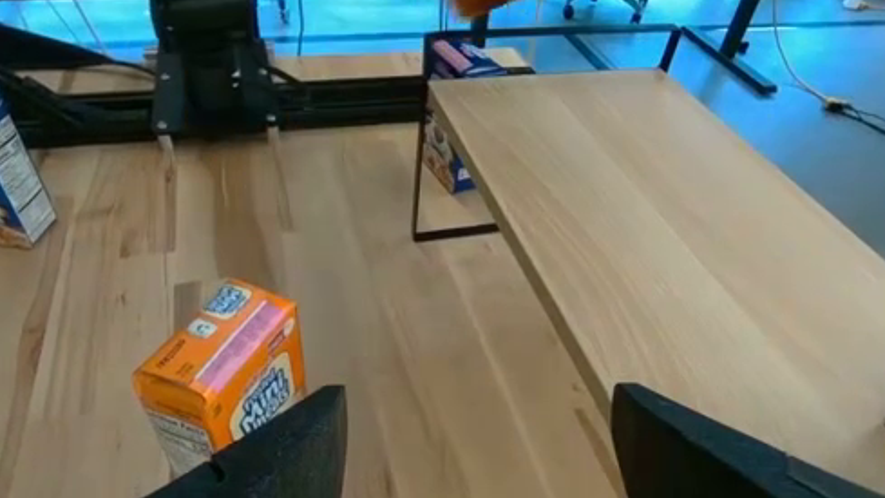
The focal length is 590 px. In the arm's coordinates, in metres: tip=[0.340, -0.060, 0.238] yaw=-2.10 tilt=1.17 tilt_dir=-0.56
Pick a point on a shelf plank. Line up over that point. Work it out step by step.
Shelf plank: at (692, 252)
Spot straight below the gripper: below the picture
Gap right in the picture ≈ 0.134 m
Gap up in the picture ≈ 0.178 m
Picture right, in the arm's axes = (cos(yaw), sin(yaw)) = (cos(-2.10), sin(-2.10)) = (-0.505, -0.863)
Picture up, in the arm's axes = (-sin(yaw), cos(yaw)) = (0.863, -0.505)
Move = gap right × picture right + gap up × picture up = 0.134 × (-0.505, -0.863) + 0.178 × (0.863, -0.505) = (0.086, -0.206) m
New position = tip + move = (0.340, -0.060) + (0.086, -0.206) = (0.426, -0.266) m
Distance to move = √(0.086² + (-0.206)²) = 0.223 m
Lined up already (within 0.02 m)? 0.223 ≥ 0.02, so no
